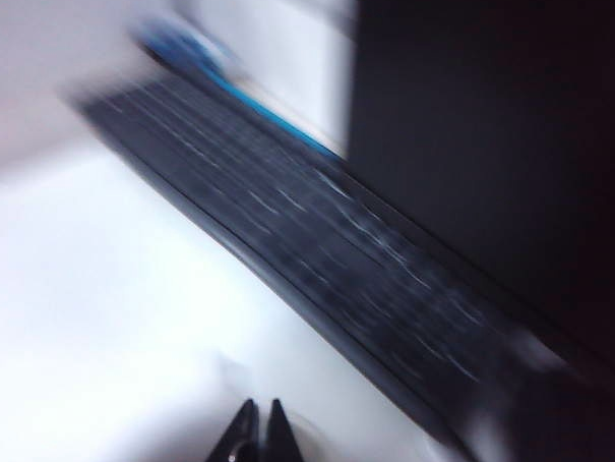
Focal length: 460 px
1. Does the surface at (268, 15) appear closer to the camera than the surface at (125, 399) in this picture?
No
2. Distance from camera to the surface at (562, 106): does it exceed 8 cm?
Yes
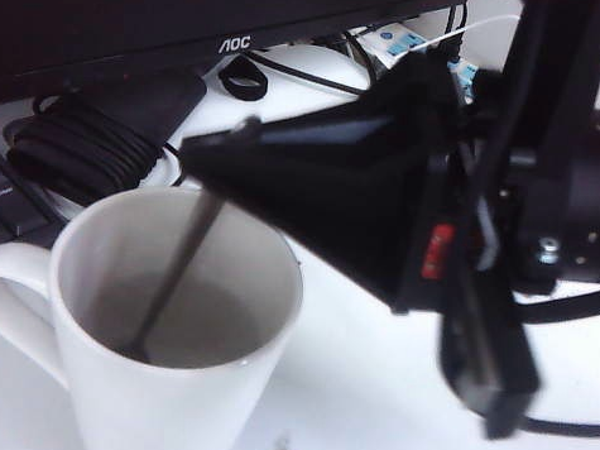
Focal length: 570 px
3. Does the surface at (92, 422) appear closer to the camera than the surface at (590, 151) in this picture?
No
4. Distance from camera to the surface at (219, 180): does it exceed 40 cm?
No
